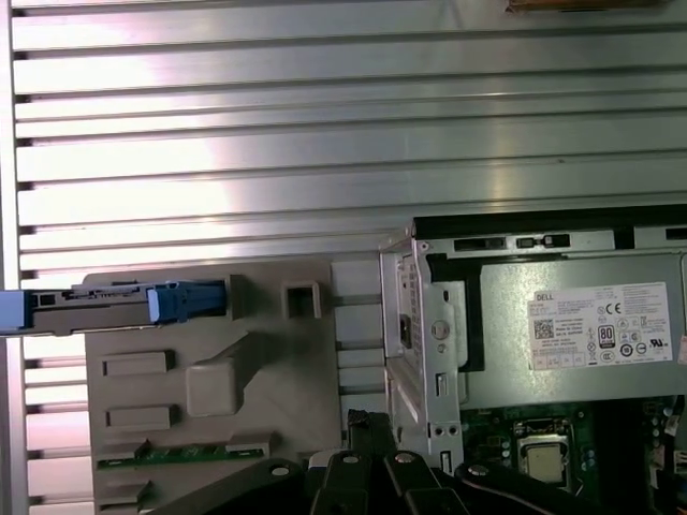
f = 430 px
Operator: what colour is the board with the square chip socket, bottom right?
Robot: green
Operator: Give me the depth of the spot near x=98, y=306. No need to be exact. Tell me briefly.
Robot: Roughly 222 mm.
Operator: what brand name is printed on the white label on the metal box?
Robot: DELL
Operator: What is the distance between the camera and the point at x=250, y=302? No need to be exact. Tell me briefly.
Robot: 372 mm.
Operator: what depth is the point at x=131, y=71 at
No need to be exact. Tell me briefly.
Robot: I'd say 382 mm.
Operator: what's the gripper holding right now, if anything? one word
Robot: nothing
